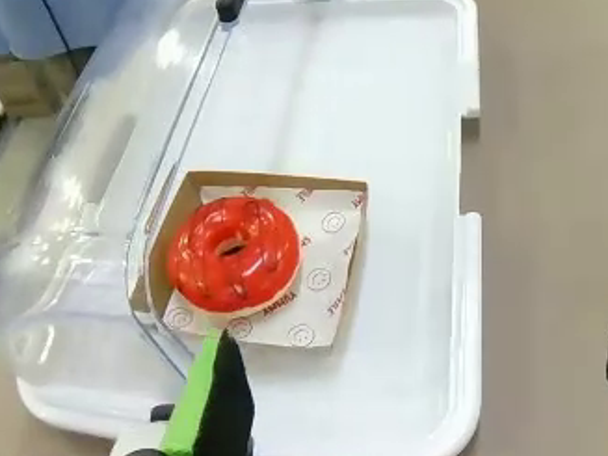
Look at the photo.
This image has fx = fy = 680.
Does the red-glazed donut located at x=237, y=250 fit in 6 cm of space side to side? No
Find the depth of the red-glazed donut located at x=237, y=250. 44.6 cm
